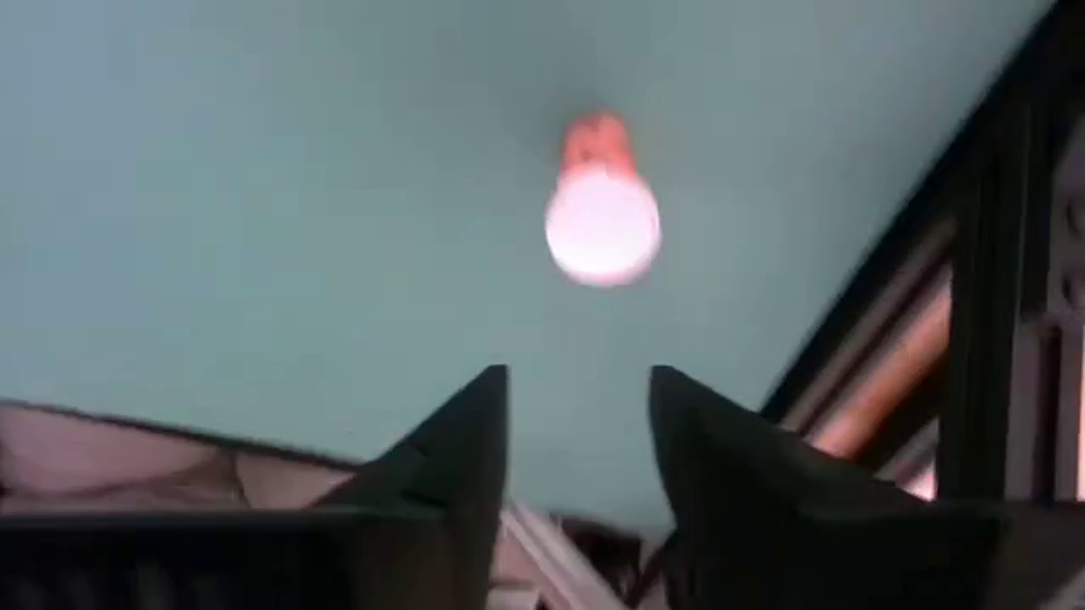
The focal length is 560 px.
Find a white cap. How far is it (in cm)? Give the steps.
Pixel: (600, 214)
Endpoints: (546, 225), (658, 225)
Span in pixels = 658 - 546 = 112 px
Actual span: about 2.5 cm
Distance from the camera = focal length * actual span / span in pixels = 560 * 2.5 / 112 = 12.5 cm
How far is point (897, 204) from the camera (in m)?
0.174
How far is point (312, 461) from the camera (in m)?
0.270
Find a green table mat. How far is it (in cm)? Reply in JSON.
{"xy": [255, 202], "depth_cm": 19.0}
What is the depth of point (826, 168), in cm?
16.9
